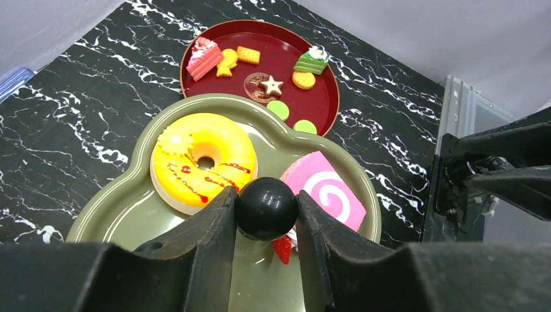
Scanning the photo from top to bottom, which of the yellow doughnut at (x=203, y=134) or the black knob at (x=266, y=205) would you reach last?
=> the black knob
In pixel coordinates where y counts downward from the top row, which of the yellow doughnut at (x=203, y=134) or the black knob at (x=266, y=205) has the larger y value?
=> the black knob
